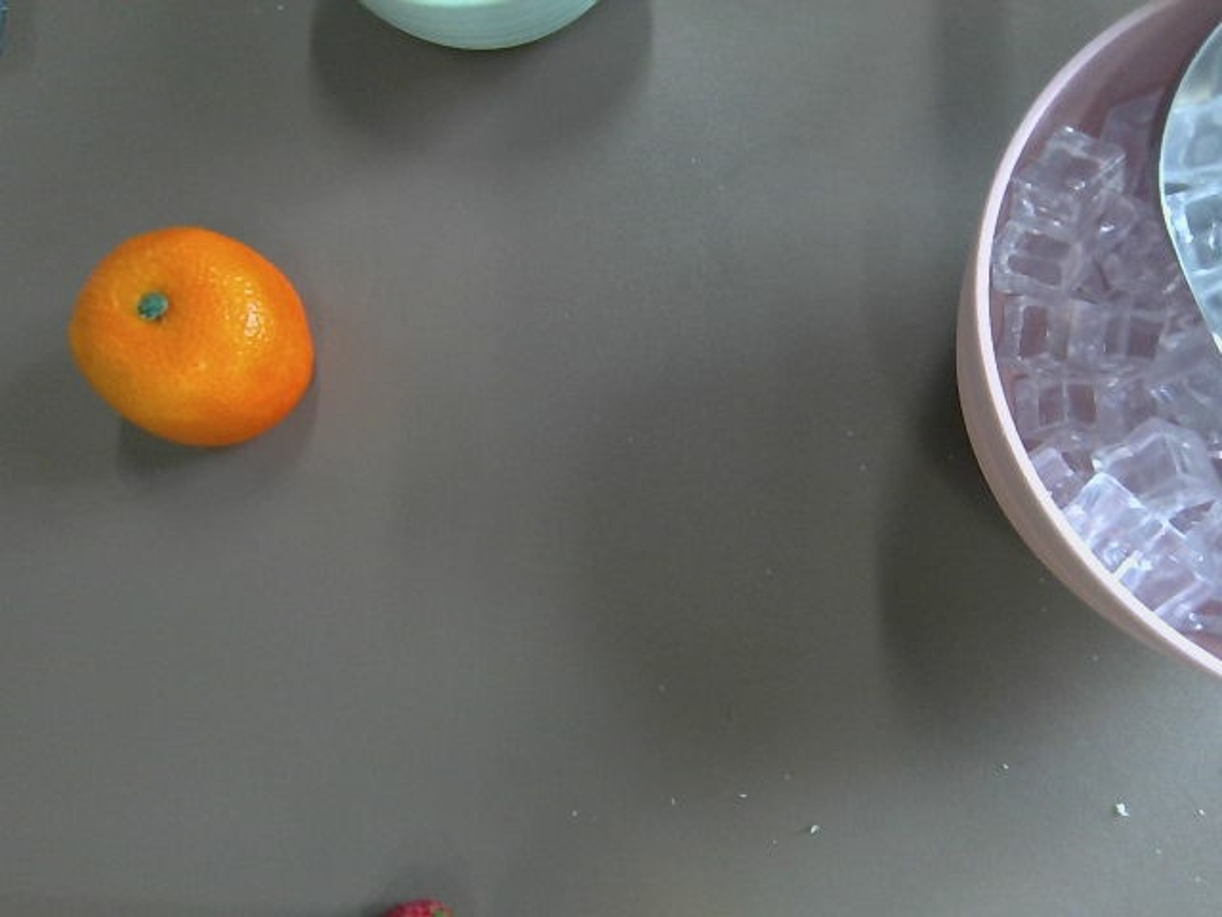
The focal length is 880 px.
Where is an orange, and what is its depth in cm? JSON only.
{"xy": [188, 333], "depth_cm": 27.5}
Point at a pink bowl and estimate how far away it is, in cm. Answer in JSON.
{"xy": [1142, 52], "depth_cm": 23.1}
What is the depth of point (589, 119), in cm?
34.2
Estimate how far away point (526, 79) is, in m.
0.347
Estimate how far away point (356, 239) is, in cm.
33.8
